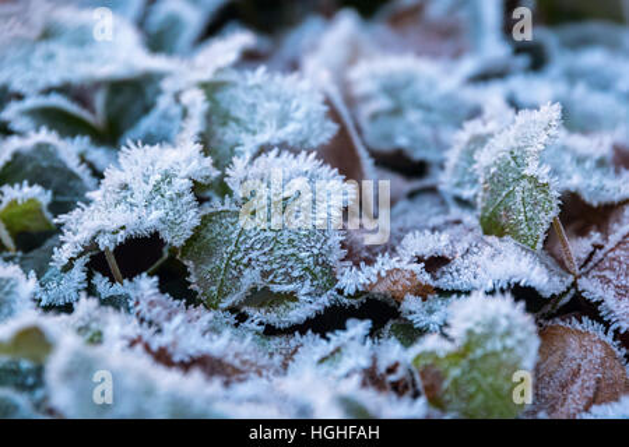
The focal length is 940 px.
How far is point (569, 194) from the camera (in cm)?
25.8
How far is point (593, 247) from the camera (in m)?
0.245
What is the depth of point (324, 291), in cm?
23.1
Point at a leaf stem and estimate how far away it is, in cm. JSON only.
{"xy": [565, 247], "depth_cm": 23.5}
